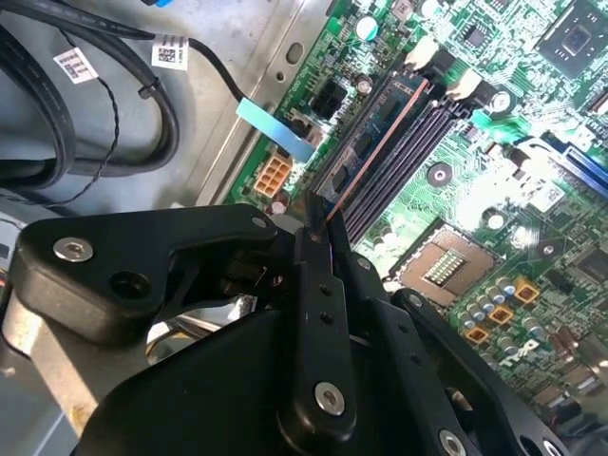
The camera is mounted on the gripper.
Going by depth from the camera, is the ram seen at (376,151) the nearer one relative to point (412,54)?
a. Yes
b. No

b

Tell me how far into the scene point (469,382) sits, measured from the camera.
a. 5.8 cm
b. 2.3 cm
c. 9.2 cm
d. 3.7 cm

c

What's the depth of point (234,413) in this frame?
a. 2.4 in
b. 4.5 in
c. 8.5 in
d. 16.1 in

a

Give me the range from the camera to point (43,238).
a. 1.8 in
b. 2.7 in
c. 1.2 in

b

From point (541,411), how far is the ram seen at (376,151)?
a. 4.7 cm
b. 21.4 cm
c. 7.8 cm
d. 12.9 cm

b

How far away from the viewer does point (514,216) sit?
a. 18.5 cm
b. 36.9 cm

a

